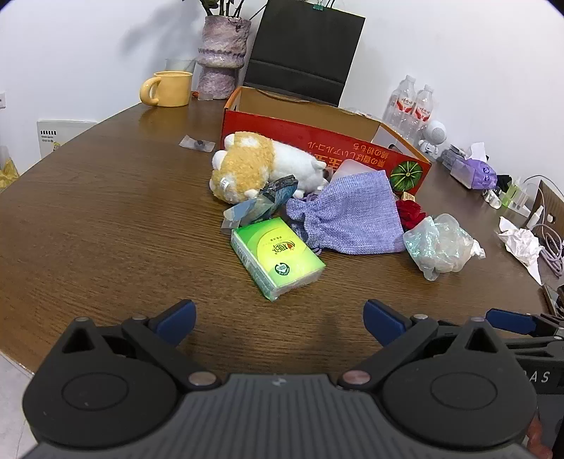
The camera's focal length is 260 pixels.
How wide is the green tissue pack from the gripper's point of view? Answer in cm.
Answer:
5.2
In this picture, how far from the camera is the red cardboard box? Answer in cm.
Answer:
34.0
